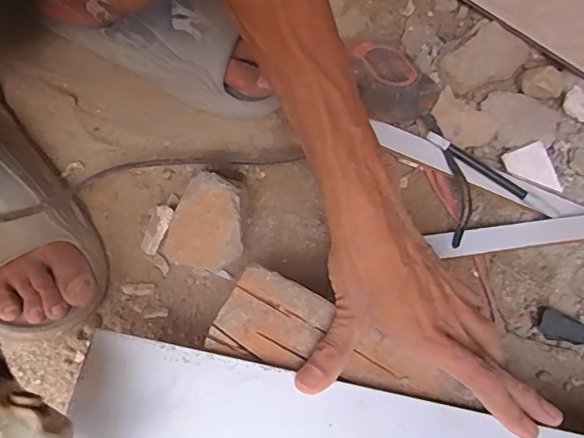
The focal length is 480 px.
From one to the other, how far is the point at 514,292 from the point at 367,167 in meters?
0.24

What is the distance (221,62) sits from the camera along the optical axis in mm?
465

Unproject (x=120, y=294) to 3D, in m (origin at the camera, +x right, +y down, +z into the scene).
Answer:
(-0.160, 0.070, 0.447)

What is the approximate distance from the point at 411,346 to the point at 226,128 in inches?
11.35

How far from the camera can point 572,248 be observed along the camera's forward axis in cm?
47.5

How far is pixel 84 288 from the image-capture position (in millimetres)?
410

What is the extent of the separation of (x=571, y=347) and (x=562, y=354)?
1.0 centimetres

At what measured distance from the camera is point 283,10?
11.48 inches

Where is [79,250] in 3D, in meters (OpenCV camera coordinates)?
(-0.187, 0.027, 0.421)

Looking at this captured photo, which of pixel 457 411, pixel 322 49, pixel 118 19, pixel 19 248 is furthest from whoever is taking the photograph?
pixel 118 19

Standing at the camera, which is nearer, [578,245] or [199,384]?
[199,384]

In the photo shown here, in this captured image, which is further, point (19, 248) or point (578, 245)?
point (578, 245)

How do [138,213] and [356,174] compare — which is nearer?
[356,174]

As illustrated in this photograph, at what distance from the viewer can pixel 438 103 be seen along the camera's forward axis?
0.49m

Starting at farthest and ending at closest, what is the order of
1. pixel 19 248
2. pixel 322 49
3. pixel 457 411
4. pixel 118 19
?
pixel 118 19, pixel 19 248, pixel 457 411, pixel 322 49

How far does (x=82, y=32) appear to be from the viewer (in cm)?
48.3

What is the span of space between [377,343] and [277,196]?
18.5cm

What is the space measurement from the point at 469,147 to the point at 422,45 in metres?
0.13

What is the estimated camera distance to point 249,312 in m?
0.37

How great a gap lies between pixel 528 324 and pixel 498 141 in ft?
0.60

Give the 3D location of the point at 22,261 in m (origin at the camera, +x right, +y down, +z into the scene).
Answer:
(-0.231, 0.036, 0.410)

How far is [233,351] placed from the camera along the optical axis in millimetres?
358

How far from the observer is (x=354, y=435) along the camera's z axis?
33.0 cm
